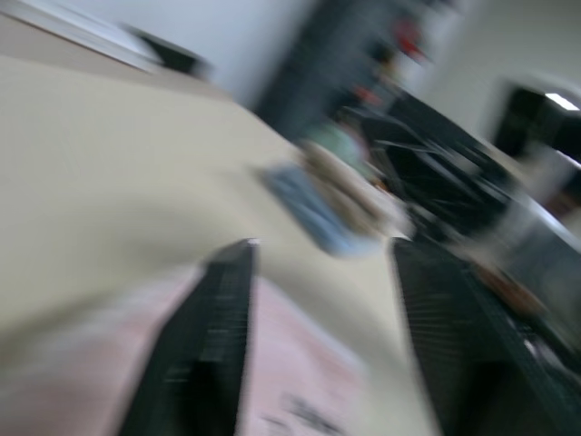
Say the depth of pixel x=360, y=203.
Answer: 45.1 cm
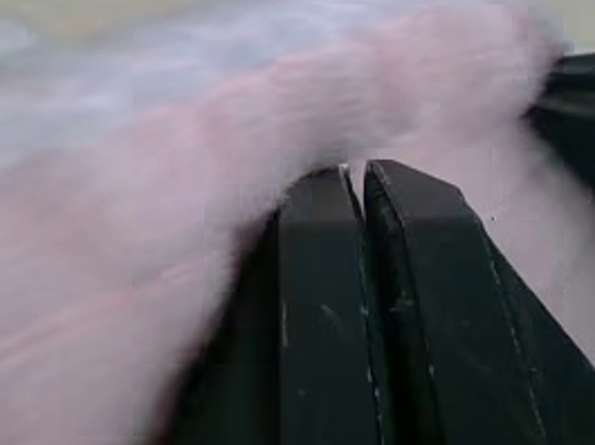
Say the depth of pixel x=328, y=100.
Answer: 9.3 cm
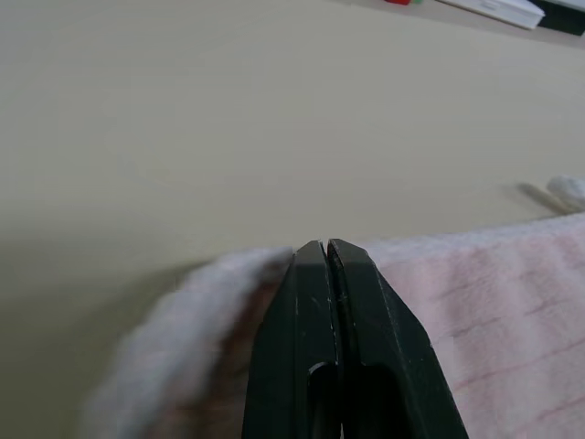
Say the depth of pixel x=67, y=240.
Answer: 9.8 cm
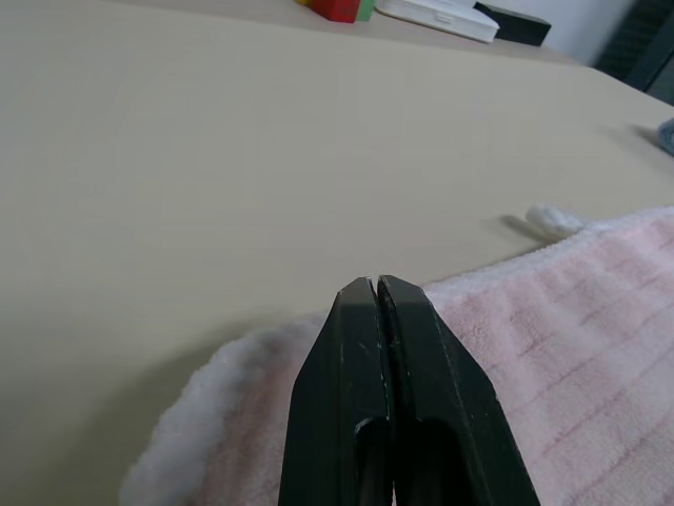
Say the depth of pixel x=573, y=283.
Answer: 16.6 cm
